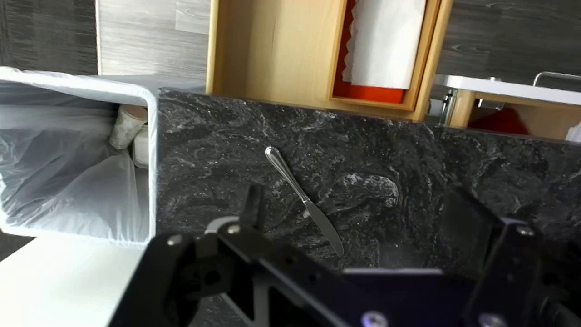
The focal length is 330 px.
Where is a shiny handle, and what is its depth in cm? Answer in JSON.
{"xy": [273, 155], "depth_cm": 52.1}
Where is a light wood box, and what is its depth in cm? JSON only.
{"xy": [275, 37], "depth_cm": 61.7}
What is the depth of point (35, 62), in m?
1.363
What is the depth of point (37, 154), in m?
0.795
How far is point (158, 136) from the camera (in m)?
0.523
